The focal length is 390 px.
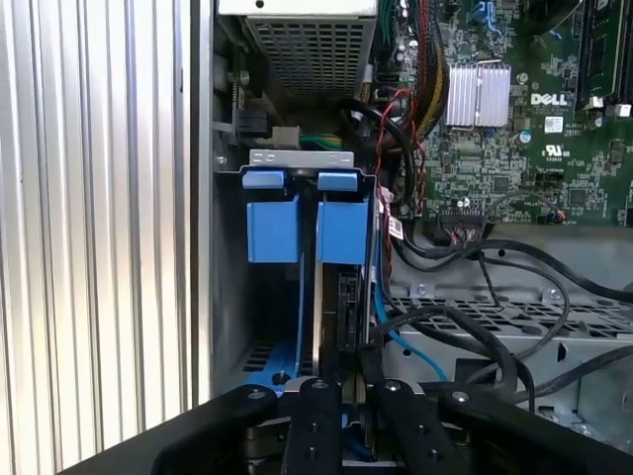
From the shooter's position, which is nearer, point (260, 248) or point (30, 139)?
point (260, 248)

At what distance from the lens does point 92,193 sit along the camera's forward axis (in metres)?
0.328

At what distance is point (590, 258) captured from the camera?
1.023ft

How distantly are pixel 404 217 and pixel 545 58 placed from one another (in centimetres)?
15.5

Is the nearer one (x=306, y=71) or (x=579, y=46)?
(x=306, y=71)

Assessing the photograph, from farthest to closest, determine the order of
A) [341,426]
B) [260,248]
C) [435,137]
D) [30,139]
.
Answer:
1. [30,139]
2. [435,137]
3. [260,248]
4. [341,426]

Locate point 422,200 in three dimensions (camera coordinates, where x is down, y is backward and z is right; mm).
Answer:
(-32, -299, 82)

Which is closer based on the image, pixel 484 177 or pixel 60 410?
pixel 484 177

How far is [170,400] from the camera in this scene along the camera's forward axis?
0.340 meters

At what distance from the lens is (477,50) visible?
28.6cm

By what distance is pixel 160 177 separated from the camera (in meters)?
0.326

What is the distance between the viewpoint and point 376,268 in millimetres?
228

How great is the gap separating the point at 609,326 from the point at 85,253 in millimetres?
397

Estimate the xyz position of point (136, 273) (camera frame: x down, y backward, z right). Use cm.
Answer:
(2.6, -33.3, -15.3)

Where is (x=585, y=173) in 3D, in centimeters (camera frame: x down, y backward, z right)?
(-5.3, -29.4, 20.4)

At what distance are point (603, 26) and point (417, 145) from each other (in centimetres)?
16.4

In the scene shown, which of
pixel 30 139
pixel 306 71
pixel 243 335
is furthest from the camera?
pixel 30 139

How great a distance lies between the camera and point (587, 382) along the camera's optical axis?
0.718ft

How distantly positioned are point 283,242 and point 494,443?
0.109 m

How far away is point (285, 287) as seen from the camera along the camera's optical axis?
0.313 m

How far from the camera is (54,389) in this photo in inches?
13.50

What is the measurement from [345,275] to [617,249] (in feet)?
0.870

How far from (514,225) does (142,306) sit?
0.315 meters
